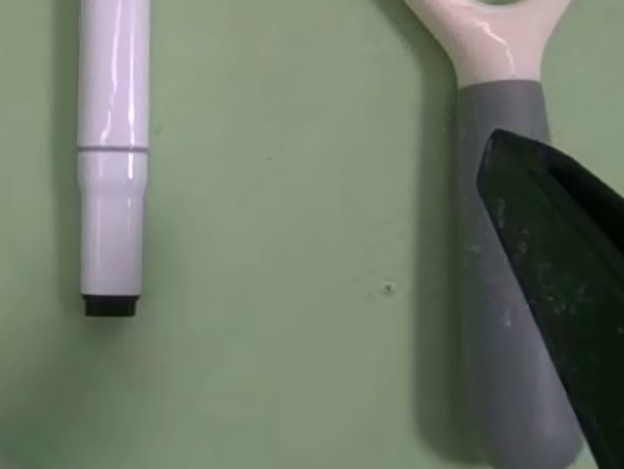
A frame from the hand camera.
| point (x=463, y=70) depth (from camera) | 213 mm |
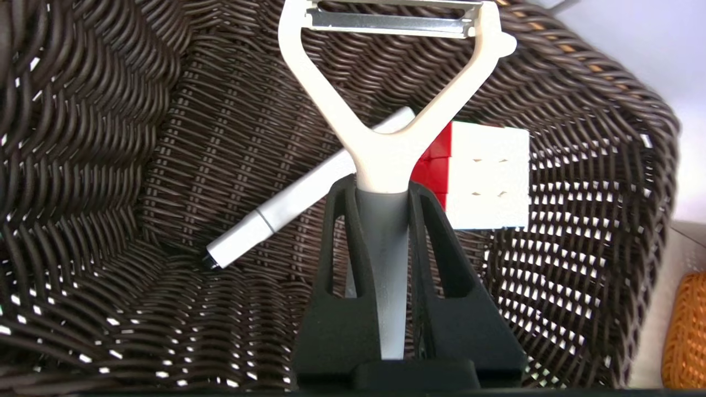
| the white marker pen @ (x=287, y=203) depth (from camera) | 194 mm |
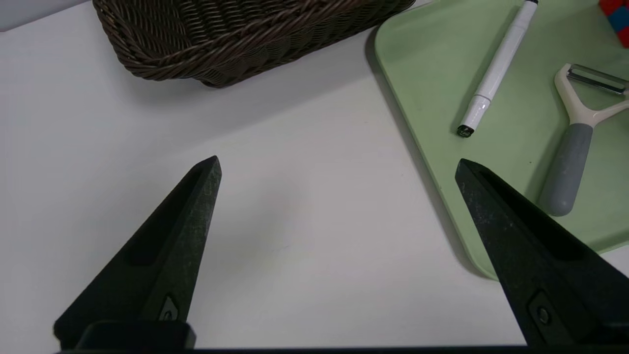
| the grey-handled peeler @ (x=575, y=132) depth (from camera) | 271 mm |
